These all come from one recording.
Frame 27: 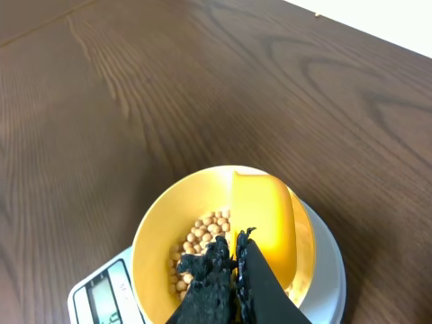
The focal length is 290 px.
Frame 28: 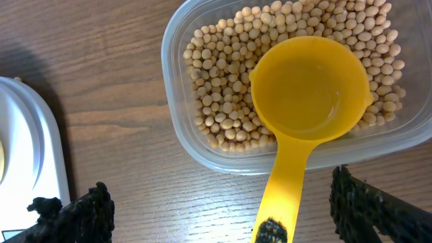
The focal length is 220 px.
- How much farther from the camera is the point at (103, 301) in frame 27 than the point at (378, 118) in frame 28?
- 10.9 cm.
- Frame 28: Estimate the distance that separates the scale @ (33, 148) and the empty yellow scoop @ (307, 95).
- 24.5 cm.
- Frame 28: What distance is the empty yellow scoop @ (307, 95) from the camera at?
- 14.6 cm.
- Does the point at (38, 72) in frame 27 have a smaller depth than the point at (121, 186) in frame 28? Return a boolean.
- False
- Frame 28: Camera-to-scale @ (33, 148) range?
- 20.6 cm.
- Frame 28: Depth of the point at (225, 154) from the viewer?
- 14.6 cm.
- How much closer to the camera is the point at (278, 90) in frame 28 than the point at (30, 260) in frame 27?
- 16.7 cm.
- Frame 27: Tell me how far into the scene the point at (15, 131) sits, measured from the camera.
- 47.3 cm.
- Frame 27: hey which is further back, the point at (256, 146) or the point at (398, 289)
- The point at (256, 146).
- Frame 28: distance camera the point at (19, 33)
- 24.6 cm.
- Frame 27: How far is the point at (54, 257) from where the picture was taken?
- 30.9 cm.
